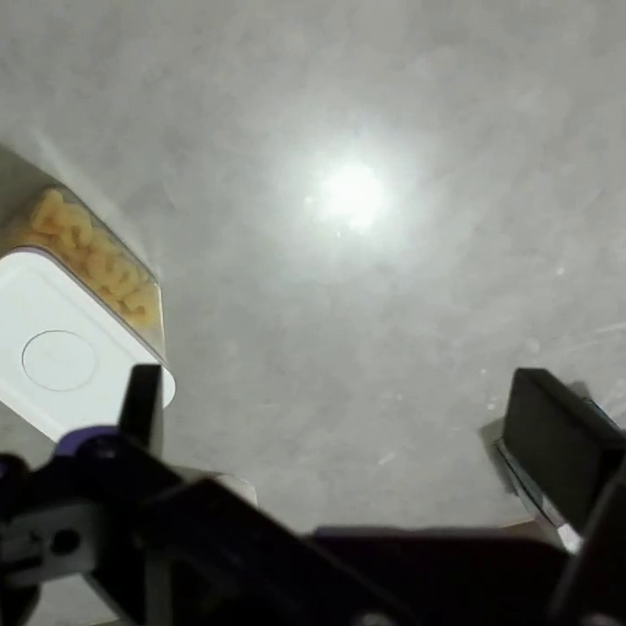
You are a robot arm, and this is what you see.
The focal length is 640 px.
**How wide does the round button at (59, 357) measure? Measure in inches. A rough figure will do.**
roughly 2 in

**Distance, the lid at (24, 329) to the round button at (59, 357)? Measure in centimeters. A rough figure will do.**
roughly 3 cm

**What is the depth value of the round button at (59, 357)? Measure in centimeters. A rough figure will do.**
roughly 45 cm

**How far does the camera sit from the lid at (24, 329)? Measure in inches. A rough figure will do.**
roughly 17 in

